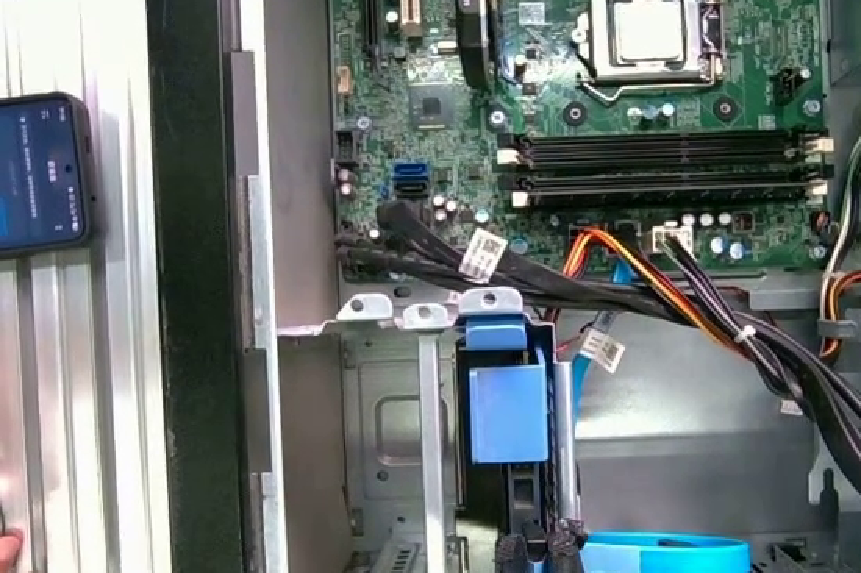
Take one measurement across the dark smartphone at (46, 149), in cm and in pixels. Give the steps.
Real size ≈ 8.0 cm
Opposite edges: (46, 94), (46, 250)
Size in pixels = 250 − 94 = 156 px
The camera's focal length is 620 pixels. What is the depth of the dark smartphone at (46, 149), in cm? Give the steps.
Distance from the camera = focal length × real size / size in pixels = 620 × 8.0 / 156 = 31.8 cm
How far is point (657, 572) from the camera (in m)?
0.160
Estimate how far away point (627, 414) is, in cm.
32.8
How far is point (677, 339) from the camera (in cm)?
32.8
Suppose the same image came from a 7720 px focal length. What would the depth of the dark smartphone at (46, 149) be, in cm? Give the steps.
Distance from the camera = focal length × real size / size in pixels = 7720 × 8.0 / 156 = 395.9 cm
